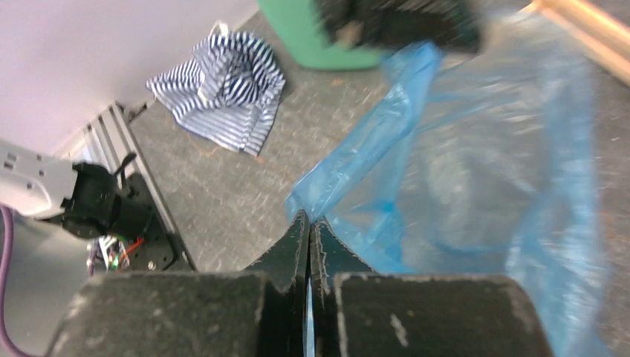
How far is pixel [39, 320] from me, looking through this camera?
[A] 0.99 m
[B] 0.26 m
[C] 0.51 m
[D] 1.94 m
[C] 0.51 m

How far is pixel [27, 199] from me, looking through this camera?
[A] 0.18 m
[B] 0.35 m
[B] 0.35 m

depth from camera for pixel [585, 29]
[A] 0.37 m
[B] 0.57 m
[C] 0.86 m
[A] 0.37 m

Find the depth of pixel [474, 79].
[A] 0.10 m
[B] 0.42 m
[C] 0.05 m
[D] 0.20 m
[B] 0.42 m

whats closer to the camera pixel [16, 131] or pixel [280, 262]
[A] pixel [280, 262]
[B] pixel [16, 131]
[A] pixel [280, 262]

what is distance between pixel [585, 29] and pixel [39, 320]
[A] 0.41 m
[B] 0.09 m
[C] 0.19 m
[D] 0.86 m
[D] 0.86 m

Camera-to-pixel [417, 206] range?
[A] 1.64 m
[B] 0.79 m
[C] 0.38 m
[C] 0.38 m

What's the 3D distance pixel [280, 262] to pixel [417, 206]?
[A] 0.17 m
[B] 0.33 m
[B] 0.33 m

